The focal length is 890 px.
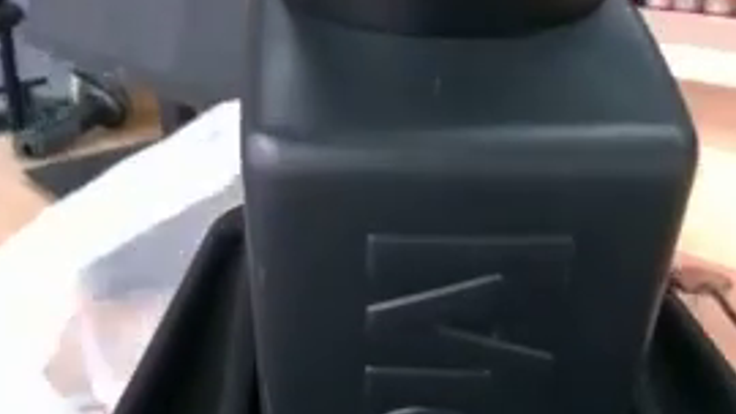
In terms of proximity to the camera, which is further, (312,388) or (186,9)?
(186,9)

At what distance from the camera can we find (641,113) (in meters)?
0.064

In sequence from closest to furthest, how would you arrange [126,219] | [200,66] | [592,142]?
[592,142] → [126,219] → [200,66]

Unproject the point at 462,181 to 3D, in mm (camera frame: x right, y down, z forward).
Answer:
(6, -2, 62)

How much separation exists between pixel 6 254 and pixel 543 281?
1.626 ft

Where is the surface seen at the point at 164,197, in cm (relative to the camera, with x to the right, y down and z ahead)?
(-12.5, -0.5, 55.4)

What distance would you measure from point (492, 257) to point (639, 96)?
0.016m

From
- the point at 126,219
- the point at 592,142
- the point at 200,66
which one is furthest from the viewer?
the point at 200,66

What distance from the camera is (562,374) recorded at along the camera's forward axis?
0.239ft

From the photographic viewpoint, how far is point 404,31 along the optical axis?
0.235ft

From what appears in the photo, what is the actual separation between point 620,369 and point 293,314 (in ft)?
0.088

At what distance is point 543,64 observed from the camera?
0.069m

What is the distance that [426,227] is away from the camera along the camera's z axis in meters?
0.064

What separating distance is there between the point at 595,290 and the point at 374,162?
2.0cm

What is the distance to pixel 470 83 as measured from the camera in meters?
0.067

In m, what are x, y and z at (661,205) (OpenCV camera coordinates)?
(0.020, 0.000, 0.063)

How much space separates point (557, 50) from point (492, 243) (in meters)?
0.017

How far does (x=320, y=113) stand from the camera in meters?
0.064

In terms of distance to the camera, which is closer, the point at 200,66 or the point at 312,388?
the point at 312,388

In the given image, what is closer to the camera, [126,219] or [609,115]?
[609,115]

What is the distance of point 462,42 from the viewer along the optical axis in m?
0.071

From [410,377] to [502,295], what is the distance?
0.036ft

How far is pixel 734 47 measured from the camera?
1.758ft
